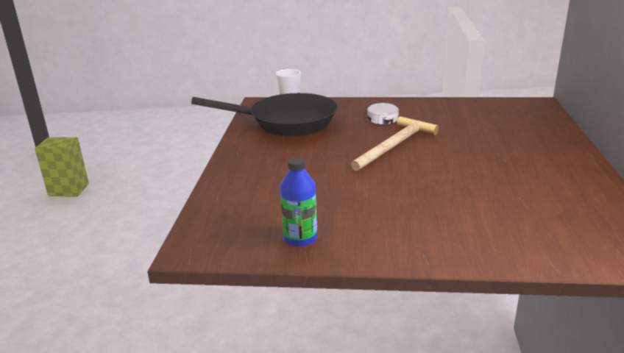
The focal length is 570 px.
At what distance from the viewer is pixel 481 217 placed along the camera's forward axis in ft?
3.721

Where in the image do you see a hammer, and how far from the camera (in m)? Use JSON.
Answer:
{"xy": [394, 140], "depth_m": 1.424}

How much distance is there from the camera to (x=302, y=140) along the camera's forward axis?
1.495m

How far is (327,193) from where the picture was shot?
1241mm

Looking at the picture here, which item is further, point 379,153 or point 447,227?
point 379,153

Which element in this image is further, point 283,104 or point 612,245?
point 283,104

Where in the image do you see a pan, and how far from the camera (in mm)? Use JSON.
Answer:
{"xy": [284, 112], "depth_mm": 1661}

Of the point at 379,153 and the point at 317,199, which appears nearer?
the point at 317,199

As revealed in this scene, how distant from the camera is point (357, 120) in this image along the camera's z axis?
1600 mm

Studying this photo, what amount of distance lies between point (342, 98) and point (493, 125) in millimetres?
462

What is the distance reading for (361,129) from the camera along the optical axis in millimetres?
1548

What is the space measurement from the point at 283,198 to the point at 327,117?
20.94 inches

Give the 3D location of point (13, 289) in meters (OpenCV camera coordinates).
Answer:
(-1.278, 0.484, 2.457)

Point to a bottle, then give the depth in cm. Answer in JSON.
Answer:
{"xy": [298, 205], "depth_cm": 102.3}

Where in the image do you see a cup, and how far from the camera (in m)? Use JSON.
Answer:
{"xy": [288, 81], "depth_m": 1.677}

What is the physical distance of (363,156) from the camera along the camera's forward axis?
4.393 ft

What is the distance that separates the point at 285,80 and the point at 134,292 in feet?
4.126

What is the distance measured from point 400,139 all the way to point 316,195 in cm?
32.5

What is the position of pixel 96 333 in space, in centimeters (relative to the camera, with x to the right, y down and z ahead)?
(-82.5, 60.2, 219.9)

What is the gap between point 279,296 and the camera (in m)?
2.358

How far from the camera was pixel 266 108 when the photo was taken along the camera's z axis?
1.651 m
